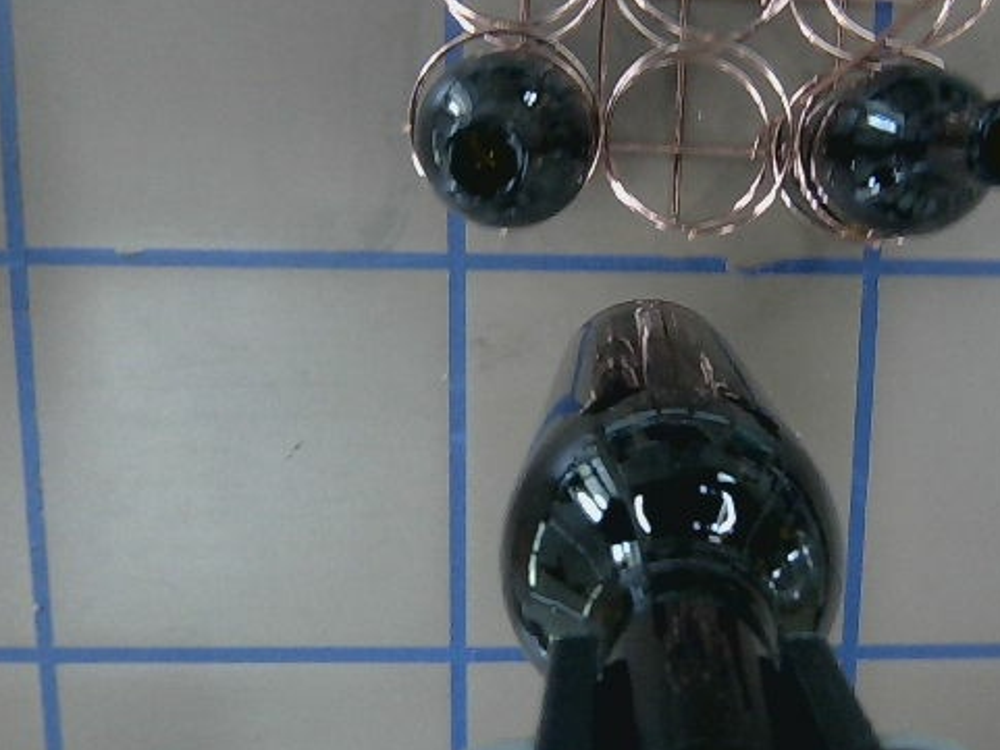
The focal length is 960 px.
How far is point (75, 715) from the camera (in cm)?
57.5
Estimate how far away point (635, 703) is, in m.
0.138
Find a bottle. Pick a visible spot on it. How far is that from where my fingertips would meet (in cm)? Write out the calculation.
Where the fingertips would meet: pixel (690, 695), depth ≈ 16.0 cm
Bottle: pixel (911, 144), depth ≈ 36.9 cm
Ahead = object depth - fingertip depth = 36.9 - 16.0 = 20.9 cm
Right of the fingertips ≈ 9.9 cm
Down from the fingertips ≈ -13.3 cm
Total distance = √(ahead² + right² + down²) = √(20.9² + 9.9² + (-13.3)²) = 26.7 cm
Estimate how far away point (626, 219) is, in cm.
54.4
